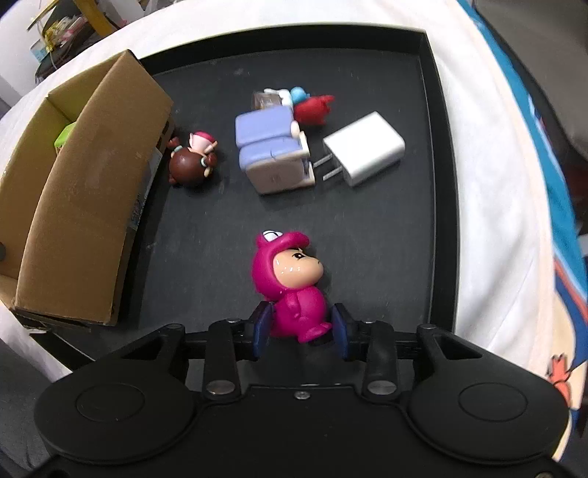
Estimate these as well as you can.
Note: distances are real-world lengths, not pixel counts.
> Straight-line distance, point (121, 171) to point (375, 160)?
Close to 18.6 centimeters.
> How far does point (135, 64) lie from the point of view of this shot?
Approximately 15.3 centimeters.
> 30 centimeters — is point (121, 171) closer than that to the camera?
Yes.
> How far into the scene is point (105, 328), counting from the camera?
Point (105, 328) sits about 18.9 centimeters away.
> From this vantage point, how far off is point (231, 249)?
Roughly 19.1 centimeters from the viewpoint.
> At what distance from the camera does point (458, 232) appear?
That's 14.3 centimeters.
